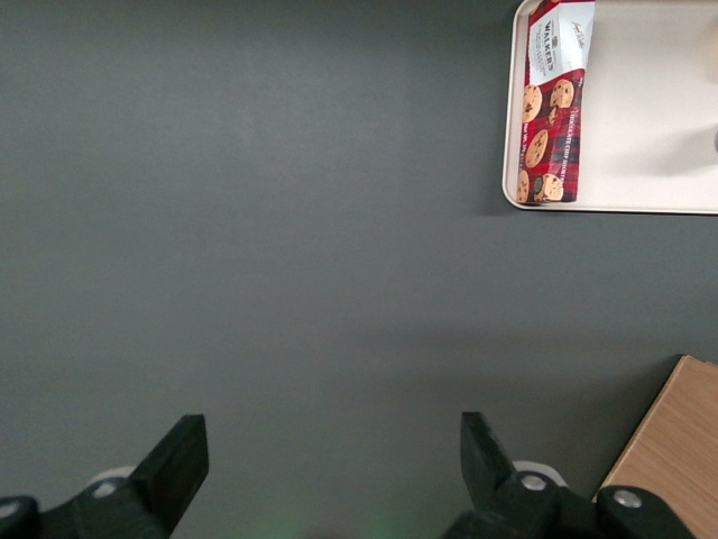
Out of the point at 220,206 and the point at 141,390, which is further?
the point at 141,390

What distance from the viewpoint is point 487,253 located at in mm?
597

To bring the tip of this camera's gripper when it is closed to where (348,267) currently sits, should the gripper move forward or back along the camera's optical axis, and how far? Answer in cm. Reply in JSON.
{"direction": "forward", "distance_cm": 44.2}

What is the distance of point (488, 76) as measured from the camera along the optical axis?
0.562 meters

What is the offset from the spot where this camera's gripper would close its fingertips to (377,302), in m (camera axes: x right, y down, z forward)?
(0.034, -0.014, 0.448)

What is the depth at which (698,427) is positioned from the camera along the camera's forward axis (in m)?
0.558

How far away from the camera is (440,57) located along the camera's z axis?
22.04 inches

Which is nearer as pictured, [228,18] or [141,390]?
[228,18]

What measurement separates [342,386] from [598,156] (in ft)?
1.545

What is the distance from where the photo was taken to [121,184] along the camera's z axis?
0.597m

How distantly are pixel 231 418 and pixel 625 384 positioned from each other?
1.888ft

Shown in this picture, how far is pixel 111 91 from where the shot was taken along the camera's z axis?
0.578 meters

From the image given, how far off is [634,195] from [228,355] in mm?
604

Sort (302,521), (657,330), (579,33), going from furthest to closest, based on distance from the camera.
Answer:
(302,521), (657,330), (579,33)

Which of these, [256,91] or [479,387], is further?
[479,387]

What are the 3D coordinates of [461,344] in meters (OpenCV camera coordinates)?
(0.141, 0.097, 0.617)

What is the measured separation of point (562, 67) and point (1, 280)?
31.34 inches

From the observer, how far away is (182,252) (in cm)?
61.0

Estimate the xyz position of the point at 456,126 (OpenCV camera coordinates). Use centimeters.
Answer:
(12.4, -19.6, 57.2)

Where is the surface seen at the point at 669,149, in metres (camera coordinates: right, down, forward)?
(0.404, -0.165, 0.568)

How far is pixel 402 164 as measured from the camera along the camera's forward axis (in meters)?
0.582

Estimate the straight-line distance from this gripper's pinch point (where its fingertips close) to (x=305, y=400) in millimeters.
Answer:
497

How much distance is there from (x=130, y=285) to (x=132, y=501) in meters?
0.593

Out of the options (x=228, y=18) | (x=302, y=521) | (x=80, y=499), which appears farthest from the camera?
(x=302, y=521)

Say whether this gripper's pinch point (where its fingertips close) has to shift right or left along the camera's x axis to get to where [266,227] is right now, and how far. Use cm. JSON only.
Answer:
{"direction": "left", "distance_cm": 12.0}

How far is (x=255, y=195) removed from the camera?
0.594 meters

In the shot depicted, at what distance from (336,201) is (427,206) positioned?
4.91 inches
